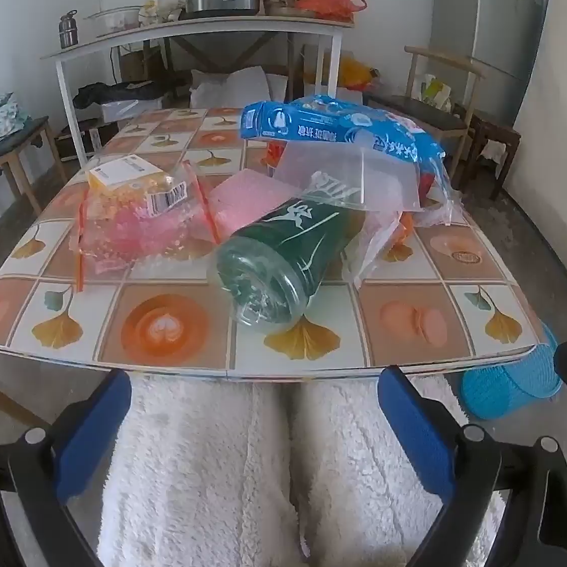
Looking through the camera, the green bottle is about 18 centimetres away.
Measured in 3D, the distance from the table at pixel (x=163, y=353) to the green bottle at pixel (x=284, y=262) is 11 centimetres.
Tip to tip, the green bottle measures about 10 centimetres.
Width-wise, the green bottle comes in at 6 centimetres.
